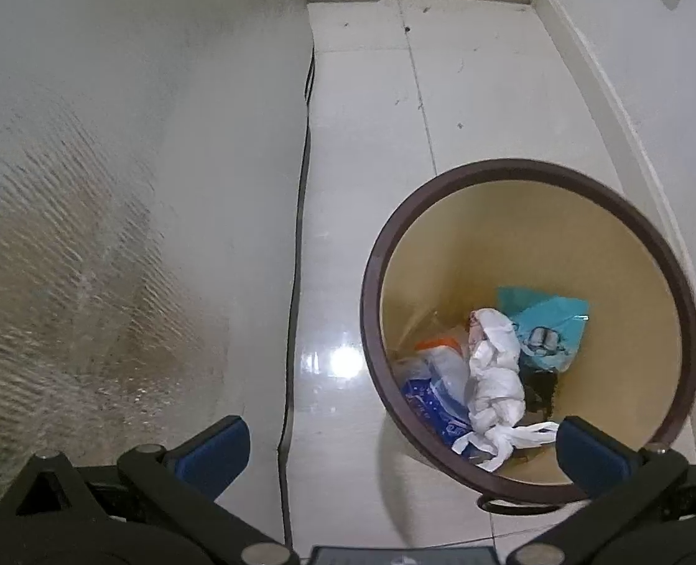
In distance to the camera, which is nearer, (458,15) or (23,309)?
(23,309)

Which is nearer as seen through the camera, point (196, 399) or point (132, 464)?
point (132, 464)

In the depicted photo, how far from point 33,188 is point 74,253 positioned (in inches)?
1.27

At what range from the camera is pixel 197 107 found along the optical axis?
10.16 inches

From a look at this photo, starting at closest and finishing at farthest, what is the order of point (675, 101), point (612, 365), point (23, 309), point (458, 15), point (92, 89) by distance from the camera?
point (23, 309)
point (92, 89)
point (612, 365)
point (675, 101)
point (458, 15)

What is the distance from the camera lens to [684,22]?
1.397ft

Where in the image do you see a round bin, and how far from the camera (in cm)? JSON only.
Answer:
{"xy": [528, 332], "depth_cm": 43.4}

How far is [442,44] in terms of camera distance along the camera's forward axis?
0.779 metres

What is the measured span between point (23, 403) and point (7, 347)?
0.059ft

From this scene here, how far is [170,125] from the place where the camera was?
0.727 feet

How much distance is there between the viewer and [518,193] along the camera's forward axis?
34.6cm

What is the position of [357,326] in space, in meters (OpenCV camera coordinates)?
(0.012, 0.052, 0.550)

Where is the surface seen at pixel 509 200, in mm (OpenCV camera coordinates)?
(128, -67, 353)

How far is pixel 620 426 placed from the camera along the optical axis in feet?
1.008

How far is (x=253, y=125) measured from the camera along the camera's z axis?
39.2 centimetres

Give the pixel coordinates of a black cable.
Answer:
(298, 245)

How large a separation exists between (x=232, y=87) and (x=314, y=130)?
37.0cm

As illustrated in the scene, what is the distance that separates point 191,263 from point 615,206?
0.308 meters

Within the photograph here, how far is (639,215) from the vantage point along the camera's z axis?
0.309 meters

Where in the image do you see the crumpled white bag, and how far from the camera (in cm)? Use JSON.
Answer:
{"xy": [494, 369], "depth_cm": 41.8}
